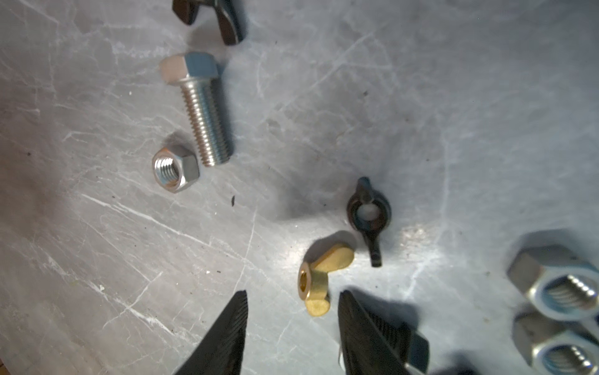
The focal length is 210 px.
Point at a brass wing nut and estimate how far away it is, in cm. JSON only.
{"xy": [335, 259], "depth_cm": 11.0}
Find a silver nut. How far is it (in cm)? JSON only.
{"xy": [175, 168], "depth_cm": 12.3}
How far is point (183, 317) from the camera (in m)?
0.176
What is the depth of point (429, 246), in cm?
10.3
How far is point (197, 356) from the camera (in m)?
0.061
